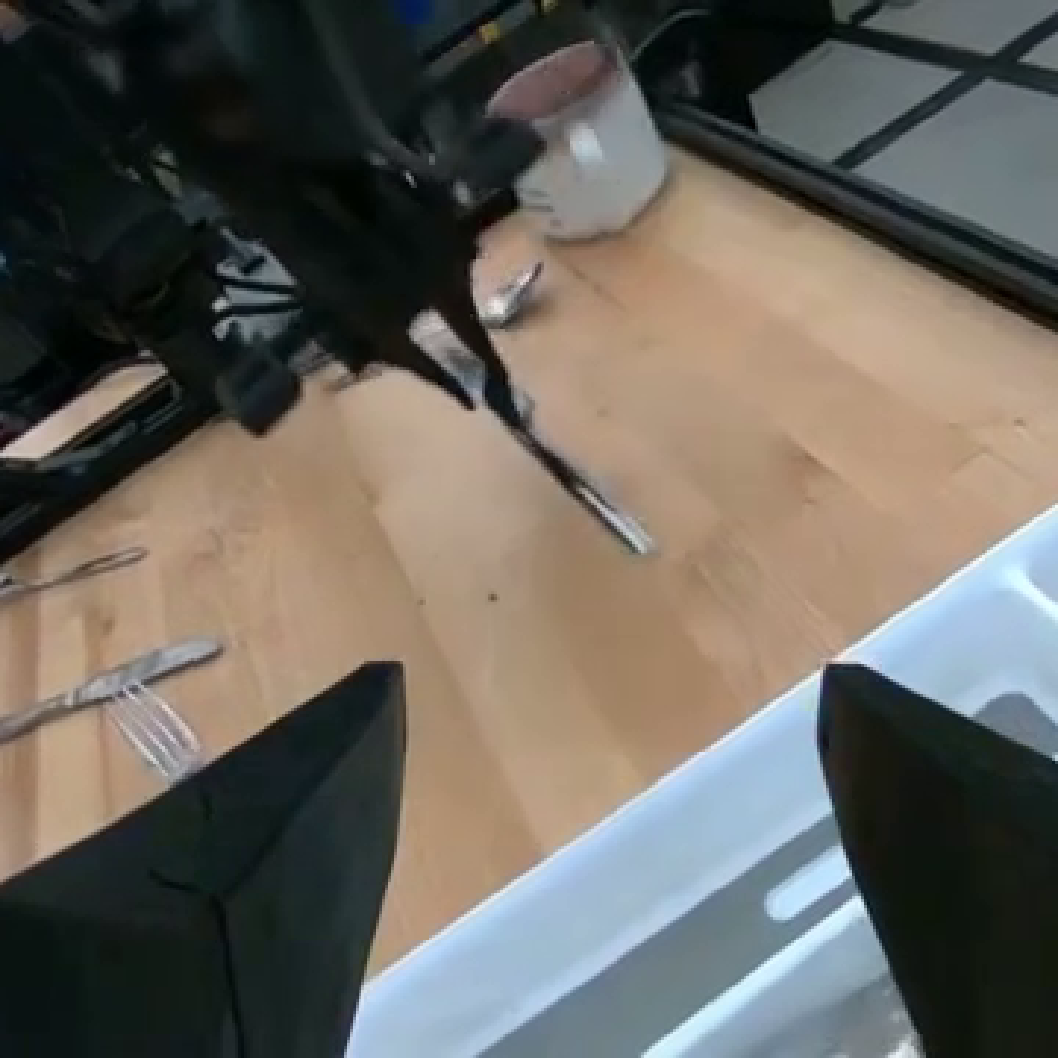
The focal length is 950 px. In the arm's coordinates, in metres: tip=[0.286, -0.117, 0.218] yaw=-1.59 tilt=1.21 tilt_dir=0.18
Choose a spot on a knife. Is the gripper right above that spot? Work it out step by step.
Knife: pixel (553, 468)
Spot straight below the gripper: below the picture
Offset right in the picture ≈ -0.100 m
Offset up in the picture ≈ 0.306 m
Picture right, in the arm's axes = (cos(yaw), sin(yaw)) = (cos(-1.59), sin(-1.59)) = (-0.019, -1.000)
Picture up, in the arm's axes = (-sin(yaw), cos(yaw)) = (1.000, -0.019)
Move = offset right × picture right + offset up × picture up = -0.100 × (-0.019, -1.000) + 0.306 × (1.000, -0.019) = (0.308, 0.094) m
Goal = tip + move = (0.286, -0.117) + (0.308, 0.094) = (0.594, -0.023) m
Length of the move = √(0.308² + 0.094²) = 0.322 m
Lined up (within 0.02 m)? 0.322 ≥ 0.02, so no
